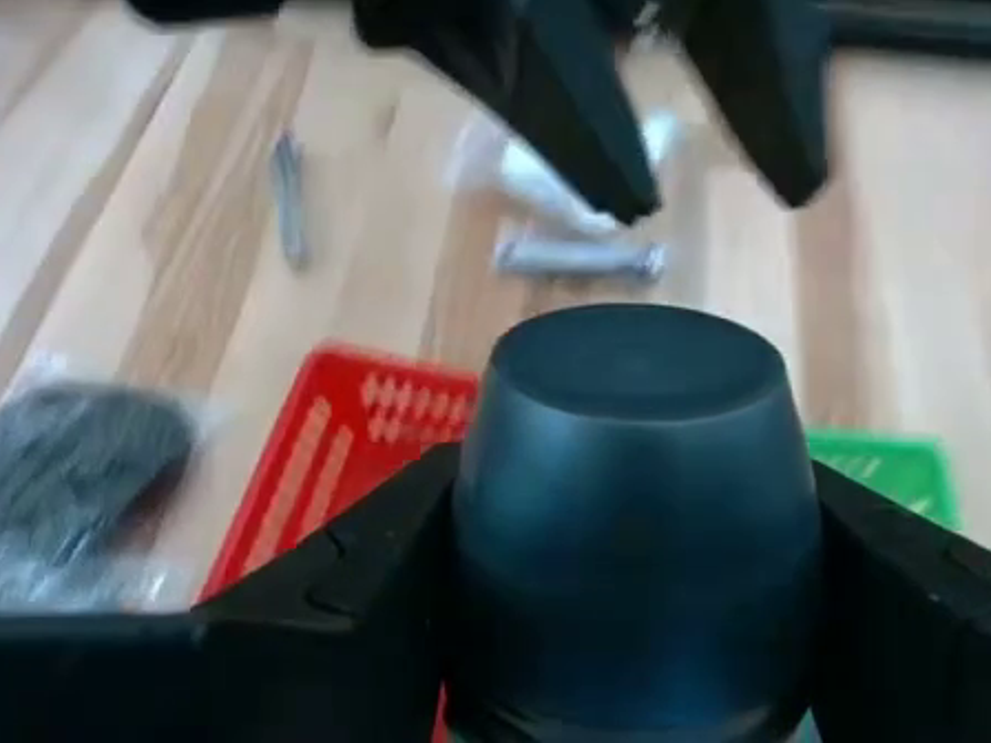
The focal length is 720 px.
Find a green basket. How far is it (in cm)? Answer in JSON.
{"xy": [894, 465], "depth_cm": 25.5}
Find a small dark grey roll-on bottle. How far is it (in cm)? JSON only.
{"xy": [635, 507], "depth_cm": 6.7}
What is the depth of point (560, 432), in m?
0.068
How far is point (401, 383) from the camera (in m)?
0.270
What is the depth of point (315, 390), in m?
0.265
